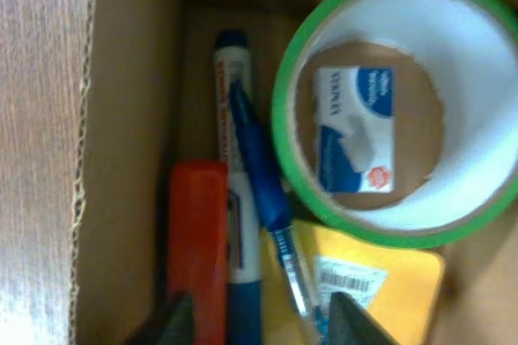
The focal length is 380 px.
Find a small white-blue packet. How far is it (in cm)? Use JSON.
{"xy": [352, 126], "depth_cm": 15.2}
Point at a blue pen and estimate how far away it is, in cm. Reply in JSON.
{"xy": [266, 184], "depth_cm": 14.3}
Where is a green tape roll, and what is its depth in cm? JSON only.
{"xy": [412, 114], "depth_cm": 16.7}
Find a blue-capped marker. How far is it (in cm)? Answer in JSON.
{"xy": [237, 252], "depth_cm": 14.3}
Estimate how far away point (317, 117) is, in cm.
15.5
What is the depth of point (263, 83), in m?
0.16
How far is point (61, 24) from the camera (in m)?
0.16
